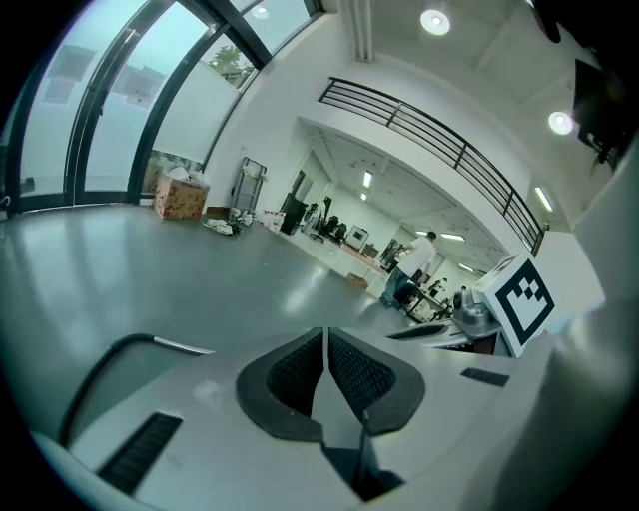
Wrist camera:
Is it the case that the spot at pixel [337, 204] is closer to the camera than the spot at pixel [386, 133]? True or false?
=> false
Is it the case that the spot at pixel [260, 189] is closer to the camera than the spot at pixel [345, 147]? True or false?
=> true
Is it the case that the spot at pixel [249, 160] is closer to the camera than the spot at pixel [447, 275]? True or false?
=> true
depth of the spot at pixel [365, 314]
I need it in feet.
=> 6.4 ft
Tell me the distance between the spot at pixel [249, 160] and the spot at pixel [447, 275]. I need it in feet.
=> 29.4 ft
